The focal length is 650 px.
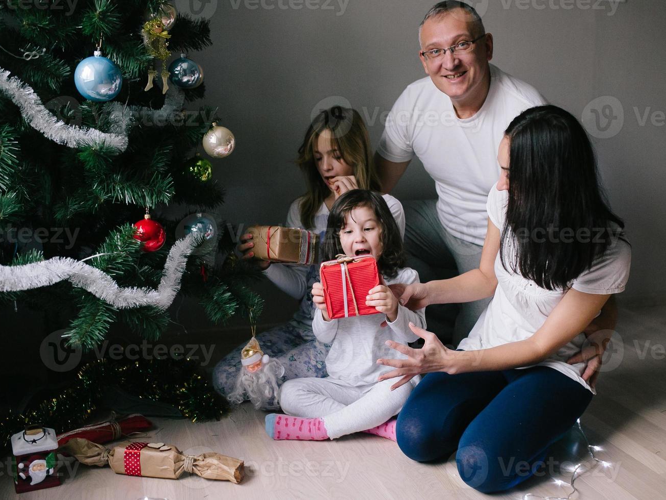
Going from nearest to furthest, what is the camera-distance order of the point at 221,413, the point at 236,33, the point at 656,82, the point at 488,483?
the point at 488,483, the point at 221,413, the point at 236,33, the point at 656,82

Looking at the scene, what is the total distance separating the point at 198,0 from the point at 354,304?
122 centimetres

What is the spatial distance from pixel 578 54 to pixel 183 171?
1819mm

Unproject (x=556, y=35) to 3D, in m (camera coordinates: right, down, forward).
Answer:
(0.92, -0.88, 2.67)

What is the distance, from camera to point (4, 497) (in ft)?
4.99

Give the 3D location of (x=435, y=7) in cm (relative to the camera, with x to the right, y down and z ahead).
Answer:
(32, -76, 204)

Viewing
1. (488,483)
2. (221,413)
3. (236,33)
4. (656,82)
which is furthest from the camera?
(656,82)

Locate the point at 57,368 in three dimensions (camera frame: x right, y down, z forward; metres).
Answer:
(-0.85, 0.37, 2.00)

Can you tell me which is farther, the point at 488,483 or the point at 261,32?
the point at 261,32

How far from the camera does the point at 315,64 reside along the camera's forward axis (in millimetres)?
2398

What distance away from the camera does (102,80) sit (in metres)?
1.48

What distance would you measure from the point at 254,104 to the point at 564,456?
1536mm

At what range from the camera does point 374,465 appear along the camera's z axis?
165 cm

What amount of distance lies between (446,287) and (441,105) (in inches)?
27.6

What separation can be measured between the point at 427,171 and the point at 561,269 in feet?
3.06

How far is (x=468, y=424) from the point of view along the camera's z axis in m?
1.64

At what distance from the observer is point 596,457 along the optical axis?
1678 millimetres

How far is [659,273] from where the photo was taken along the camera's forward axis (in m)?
2.95

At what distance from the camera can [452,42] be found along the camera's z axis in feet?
6.51

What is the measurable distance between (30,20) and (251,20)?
0.94m

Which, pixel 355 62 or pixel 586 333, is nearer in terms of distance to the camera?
pixel 586 333

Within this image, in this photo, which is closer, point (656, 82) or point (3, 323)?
point (3, 323)

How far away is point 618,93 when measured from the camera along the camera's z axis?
9.15ft
